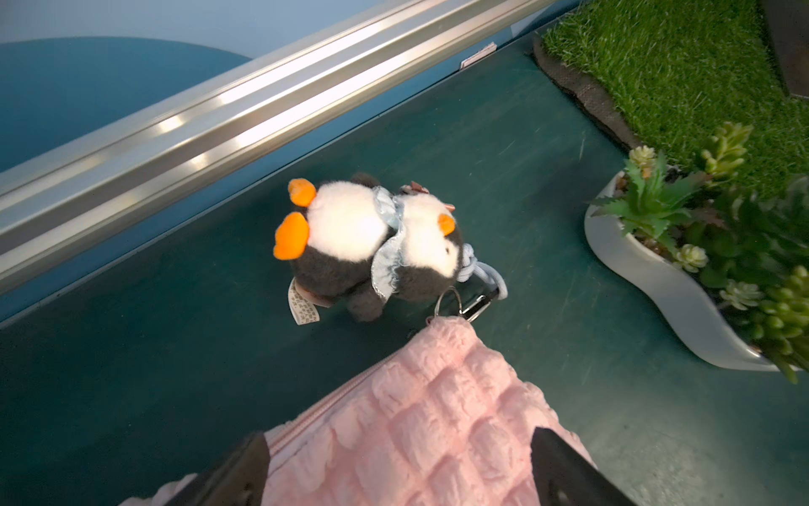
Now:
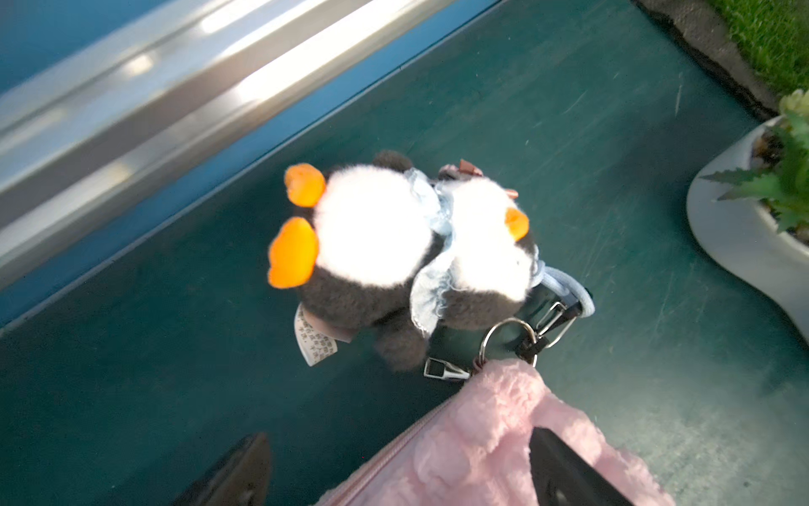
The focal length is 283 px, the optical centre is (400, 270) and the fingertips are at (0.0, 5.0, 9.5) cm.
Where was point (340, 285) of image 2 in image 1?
[323, 258]
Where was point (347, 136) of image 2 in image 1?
[334, 164]
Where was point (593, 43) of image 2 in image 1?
[521, 106]
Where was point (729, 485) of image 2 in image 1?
[614, 427]
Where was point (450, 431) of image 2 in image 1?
[401, 364]
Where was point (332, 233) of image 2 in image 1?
[319, 223]
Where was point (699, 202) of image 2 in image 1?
[588, 220]
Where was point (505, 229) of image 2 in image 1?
[438, 226]
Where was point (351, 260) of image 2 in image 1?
[332, 242]
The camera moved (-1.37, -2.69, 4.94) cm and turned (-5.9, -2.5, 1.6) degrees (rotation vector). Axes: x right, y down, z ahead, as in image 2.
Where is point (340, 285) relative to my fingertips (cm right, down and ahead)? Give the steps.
In image 1: (323, 258)
Lens distortion: small
Corrected for the turn = (323, 258) rotated by (5.9, 2.5, -1.6) degrees = (335, 231)
Parallax in y = 231 - 285 = -54 px
Pixels from centre = 231 - 270 = -39 px
Depth = (focal length × move down - pixels from centre × move ahead) / parallax = (283 × (-2.69) - (-39) × 4.94) / (-54) = (-761.27 - (-192.66)) / (-54) = -568.61 / (-54) = 10.5 cm
Right of the camera = (x - centre x) × depth / focal length = (340 - 400) × 10.5 / 283 = -2.2 cm
Down from the camera = (y - centre y) × depth / focal length = (285 - 270) × 10.5 / 283 = 0.6 cm
From the fingertips = (right, down, depth) - fingertips = (-2.2, 0.6, 10.5) - (0.0, 5.0, 9.5) = (-2.2, -4.4, 1.0) cm
Would closing now pinch that exact spot? no
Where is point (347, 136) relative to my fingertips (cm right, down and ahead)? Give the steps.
In image 1: (334, 164)
Lens distortion: small
Corrected for the turn = (334, 164) rotated by (5.9, 2.5, -1.6) degrees = (341, 132)
Parallax in x = 341 - 347 = -6 px, too small to triangulate
Estimated depth ≈ 18.8 cm
Right of the camera ≈ -3.5 cm
Down from the camera ≈ -8.3 cm
From the fingertips = (right, down, depth) - fingertips = (-3.5, -8.3, 18.8) - (0.0, 5.0, 9.5) = (-3.5, -13.3, 9.3) cm
Would closing now pinch that exact spot? no
